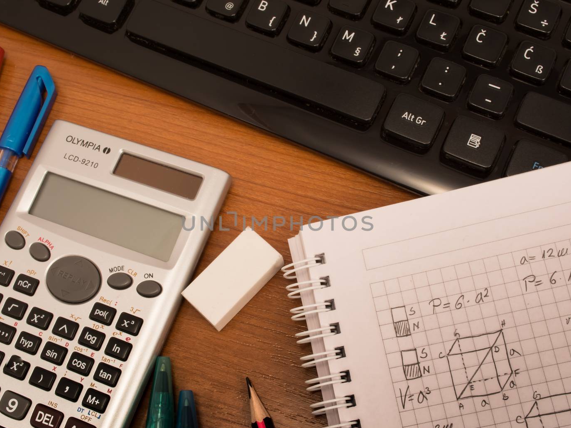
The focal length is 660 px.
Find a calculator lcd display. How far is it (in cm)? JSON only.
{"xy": [107, 216], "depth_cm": 26.7}
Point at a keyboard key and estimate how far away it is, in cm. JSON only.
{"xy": [413, 121], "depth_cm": 26.0}
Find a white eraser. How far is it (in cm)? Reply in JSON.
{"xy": [234, 277], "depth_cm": 25.9}
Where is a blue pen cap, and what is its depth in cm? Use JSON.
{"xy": [30, 113], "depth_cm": 28.8}
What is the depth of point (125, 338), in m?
0.247
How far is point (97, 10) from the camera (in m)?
0.288
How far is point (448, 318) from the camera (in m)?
0.240
